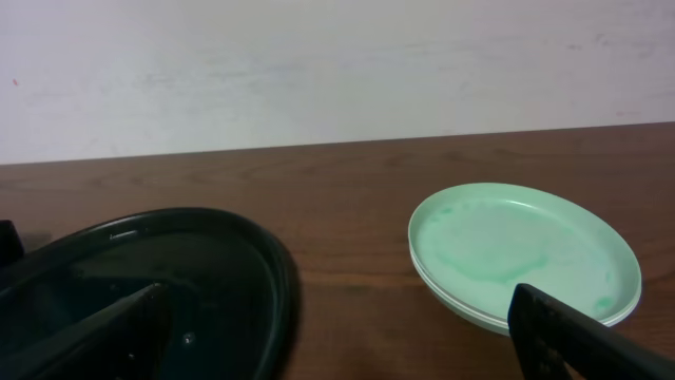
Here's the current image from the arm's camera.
My fingers vs the pale mint plate located at <500, 235>: how far apart, left to right?
a. right: 17cm b. left: 17cm
a. right: 17cm
Quick check: fingertips to the pale mint plate located at <500, 235>, along the approach axis, how far?
a. 22cm b. 115cm c. 39cm d. 67cm
a. 22cm
